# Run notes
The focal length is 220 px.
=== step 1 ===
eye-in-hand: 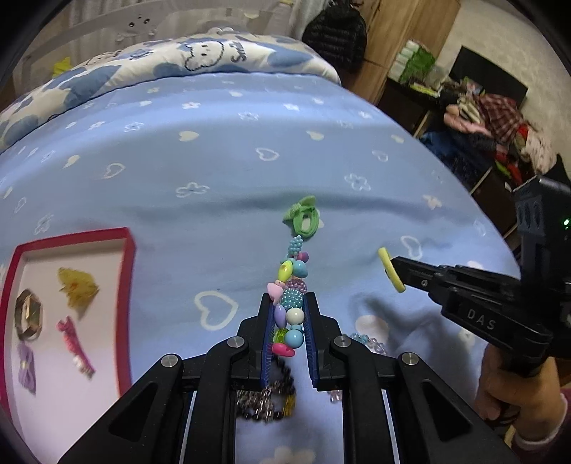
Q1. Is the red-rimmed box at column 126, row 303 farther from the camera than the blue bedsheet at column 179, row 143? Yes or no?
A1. no

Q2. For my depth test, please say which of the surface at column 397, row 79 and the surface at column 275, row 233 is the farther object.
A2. the surface at column 397, row 79

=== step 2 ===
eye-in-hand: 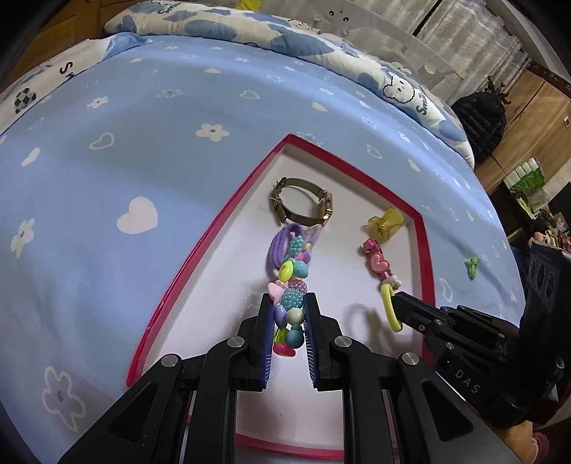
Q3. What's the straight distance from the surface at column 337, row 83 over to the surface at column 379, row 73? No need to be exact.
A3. ~30 cm

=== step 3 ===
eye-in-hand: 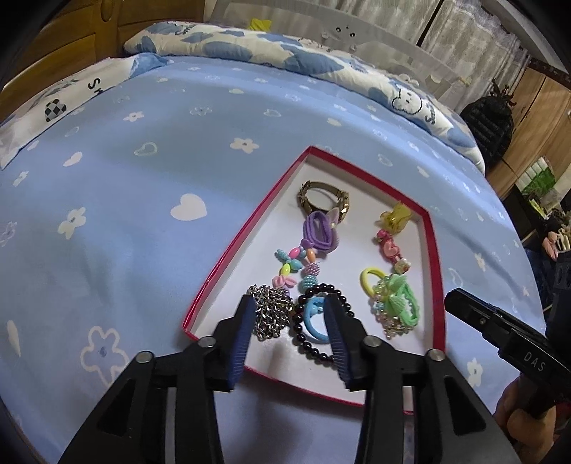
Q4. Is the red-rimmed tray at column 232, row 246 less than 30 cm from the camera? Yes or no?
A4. yes

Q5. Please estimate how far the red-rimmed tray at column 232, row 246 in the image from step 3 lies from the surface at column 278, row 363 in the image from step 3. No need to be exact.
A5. ~9 cm

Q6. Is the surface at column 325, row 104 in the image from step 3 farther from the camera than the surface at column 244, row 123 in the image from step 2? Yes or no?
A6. yes

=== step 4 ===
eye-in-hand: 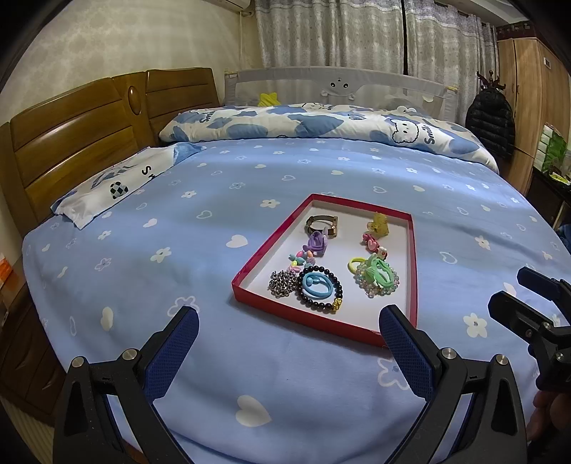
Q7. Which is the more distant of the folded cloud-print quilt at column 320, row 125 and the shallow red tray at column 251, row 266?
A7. the folded cloud-print quilt

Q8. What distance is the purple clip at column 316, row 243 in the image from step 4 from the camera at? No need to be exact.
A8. ~35 cm

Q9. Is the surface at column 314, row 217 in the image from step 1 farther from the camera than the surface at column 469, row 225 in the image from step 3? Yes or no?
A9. no

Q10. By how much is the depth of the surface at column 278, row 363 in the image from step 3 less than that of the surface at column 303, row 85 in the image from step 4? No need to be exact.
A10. 123 cm

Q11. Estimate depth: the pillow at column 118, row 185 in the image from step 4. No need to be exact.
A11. ~59 cm

